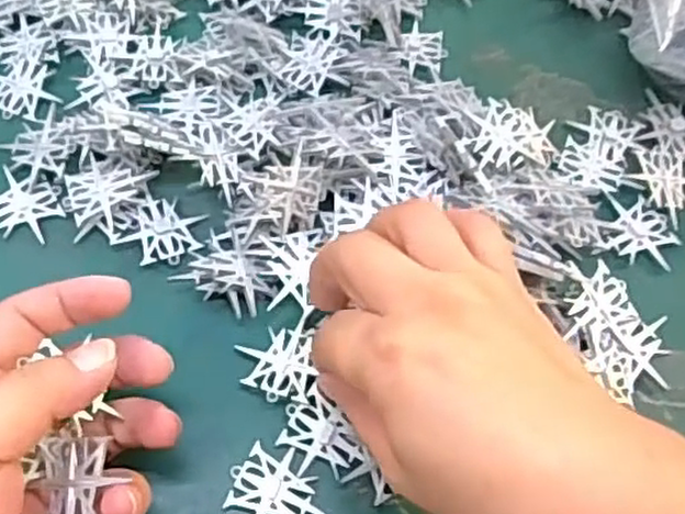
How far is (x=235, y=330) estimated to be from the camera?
31.6 cm

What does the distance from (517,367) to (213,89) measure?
0.666 ft

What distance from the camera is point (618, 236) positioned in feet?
1.173

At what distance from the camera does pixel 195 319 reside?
0.316 m

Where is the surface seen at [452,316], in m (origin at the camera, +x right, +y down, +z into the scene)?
(0.033, 0.018, 0.240)

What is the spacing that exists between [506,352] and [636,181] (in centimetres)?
16.9

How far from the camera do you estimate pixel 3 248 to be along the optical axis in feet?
1.048

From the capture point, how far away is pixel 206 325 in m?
0.316

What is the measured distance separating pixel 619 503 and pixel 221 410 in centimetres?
14.8

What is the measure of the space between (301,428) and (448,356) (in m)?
0.091

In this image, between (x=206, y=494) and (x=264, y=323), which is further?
(x=264, y=323)

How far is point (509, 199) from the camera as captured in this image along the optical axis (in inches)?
13.19

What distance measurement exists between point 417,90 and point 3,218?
0.201m

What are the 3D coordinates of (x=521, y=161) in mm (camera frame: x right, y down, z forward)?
(81, -43, 357)

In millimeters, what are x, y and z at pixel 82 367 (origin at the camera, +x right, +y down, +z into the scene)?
(-78, 33, 223)

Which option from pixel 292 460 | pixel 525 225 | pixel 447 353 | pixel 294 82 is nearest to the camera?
pixel 447 353

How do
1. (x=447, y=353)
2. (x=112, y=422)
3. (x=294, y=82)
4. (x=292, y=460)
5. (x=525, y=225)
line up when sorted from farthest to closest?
(x=294, y=82), (x=525, y=225), (x=292, y=460), (x=112, y=422), (x=447, y=353)

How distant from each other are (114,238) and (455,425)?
173mm

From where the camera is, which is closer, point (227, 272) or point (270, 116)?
point (227, 272)

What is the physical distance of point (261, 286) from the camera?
322 millimetres

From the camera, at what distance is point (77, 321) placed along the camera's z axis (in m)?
0.256

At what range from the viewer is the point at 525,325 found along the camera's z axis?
253 mm

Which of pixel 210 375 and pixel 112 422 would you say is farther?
pixel 210 375
